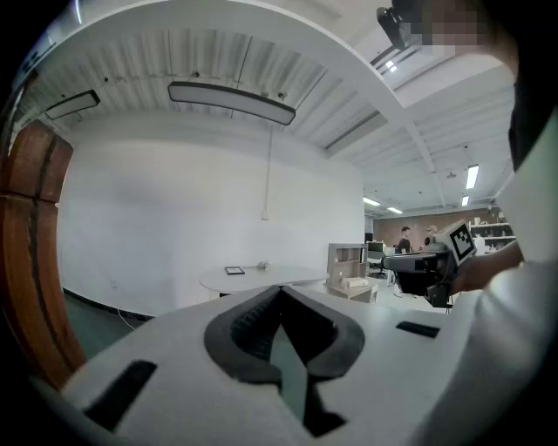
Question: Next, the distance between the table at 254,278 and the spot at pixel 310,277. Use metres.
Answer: approx. 0.51 meters

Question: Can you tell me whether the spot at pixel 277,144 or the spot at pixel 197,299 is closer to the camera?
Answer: the spot at pixel 197,299

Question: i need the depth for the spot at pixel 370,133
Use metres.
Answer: approx. 1.32 meters

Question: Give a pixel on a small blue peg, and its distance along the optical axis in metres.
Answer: not found

